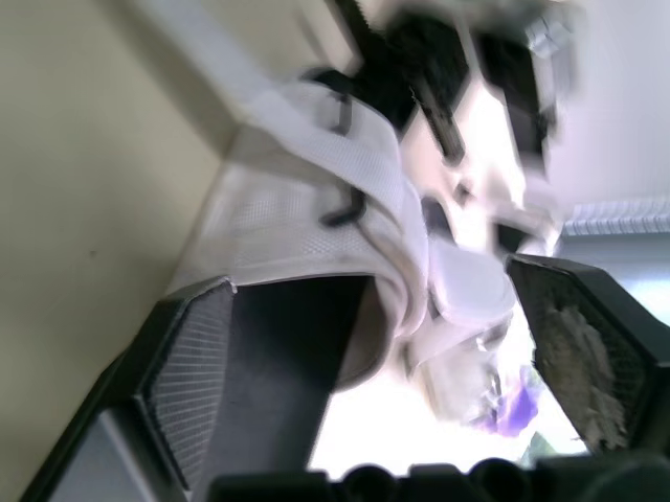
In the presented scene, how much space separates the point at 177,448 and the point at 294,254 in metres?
0.081

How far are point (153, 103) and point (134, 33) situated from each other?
0.080 ft

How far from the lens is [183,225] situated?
16.0 centimetres

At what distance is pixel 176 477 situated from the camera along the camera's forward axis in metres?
0.069

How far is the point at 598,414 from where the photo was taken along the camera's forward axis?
0.069 metres

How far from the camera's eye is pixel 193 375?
0.075 m

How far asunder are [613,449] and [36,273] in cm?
14.6

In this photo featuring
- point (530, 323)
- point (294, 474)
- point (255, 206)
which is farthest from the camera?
point (255, 206)

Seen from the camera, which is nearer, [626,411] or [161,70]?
[626,411]

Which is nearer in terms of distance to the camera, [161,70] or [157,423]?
[157,423]

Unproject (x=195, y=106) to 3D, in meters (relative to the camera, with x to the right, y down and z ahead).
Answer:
(-0.059, -0.060, 0.168)

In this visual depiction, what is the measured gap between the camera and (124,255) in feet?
0.463

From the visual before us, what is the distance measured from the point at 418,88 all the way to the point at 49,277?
18.8 cm

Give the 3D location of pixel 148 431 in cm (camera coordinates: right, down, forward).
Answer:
(-2.9, 2.7, 6.2)

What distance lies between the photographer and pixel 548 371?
0.279ft

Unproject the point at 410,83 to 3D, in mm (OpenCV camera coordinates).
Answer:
(39, -90, 217)

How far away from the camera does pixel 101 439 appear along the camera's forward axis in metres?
0.057

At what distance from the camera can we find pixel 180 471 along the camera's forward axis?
0.070 meters

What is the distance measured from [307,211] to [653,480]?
0.123 metres

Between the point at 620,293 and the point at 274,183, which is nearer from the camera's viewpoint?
the point at 620,293

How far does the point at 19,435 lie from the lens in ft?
0.391

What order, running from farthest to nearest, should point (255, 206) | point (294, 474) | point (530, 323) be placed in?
point (255, 206) > point (530, 323) > point (294, 474)
